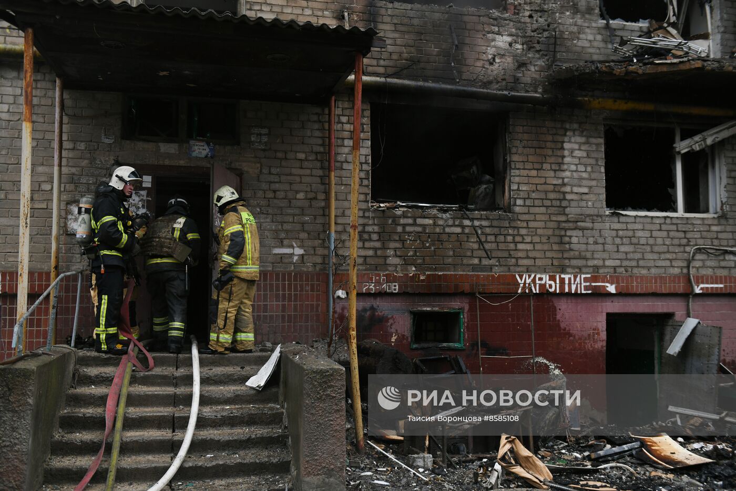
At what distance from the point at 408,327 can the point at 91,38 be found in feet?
16.3

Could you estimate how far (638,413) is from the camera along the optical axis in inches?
342

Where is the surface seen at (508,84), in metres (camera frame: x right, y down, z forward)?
(2.03, -2.32, 8.41)

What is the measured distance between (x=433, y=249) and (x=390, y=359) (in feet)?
5.35

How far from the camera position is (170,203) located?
6.85 metres

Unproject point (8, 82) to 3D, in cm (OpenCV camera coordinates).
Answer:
(-426, -192, 688)

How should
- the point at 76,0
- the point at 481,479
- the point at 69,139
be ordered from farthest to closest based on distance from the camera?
the point at 69,139, the point at 481,479, the point at 76,0

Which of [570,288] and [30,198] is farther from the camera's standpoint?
[570,288]

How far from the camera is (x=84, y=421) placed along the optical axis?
514cm

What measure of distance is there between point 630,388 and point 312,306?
16.8 ft

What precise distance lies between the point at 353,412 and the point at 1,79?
18.6 feet

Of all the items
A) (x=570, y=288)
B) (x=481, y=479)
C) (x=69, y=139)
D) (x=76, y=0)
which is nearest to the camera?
(x=76, y=0)

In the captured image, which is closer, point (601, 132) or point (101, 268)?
point (101, 268)

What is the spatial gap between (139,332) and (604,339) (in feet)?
20.7

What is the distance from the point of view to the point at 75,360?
5613 mm

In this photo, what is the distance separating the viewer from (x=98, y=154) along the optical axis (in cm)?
703

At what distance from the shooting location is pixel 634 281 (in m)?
8.47

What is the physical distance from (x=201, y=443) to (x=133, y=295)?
220cm

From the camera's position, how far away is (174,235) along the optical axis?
650 cm

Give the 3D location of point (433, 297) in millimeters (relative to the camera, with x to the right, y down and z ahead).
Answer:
(889, 699, 7887)

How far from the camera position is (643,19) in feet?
30.1

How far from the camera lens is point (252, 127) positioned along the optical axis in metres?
7.54

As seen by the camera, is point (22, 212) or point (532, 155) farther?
point (532, 155)
